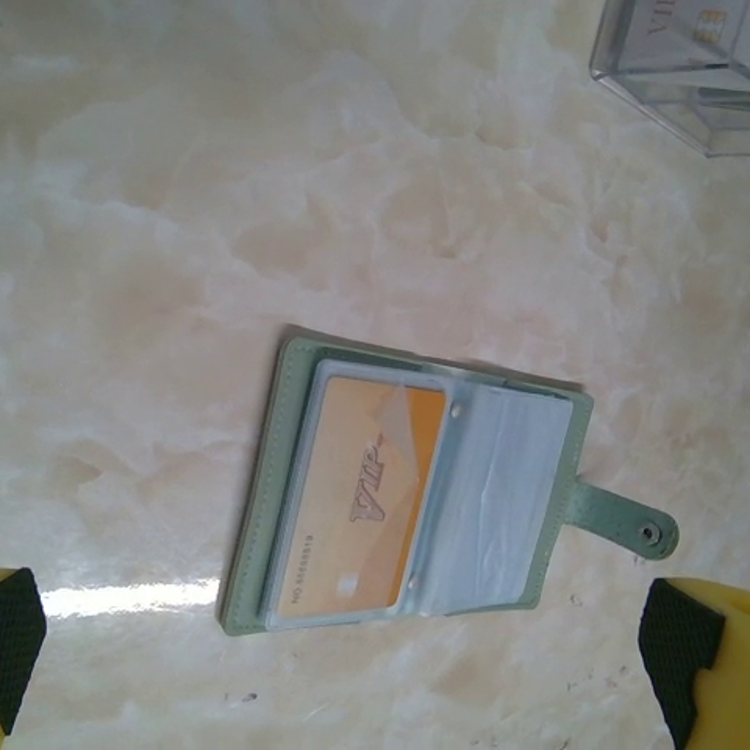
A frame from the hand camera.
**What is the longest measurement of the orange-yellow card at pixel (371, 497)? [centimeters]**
About 8.7 centimeters.

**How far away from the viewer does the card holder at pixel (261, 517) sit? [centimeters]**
20.7 centimeters or so.

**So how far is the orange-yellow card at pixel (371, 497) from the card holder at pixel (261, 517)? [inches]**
Estimated: 1.6 inches.

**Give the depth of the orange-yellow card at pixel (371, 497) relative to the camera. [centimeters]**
About 22.1 centimeters.

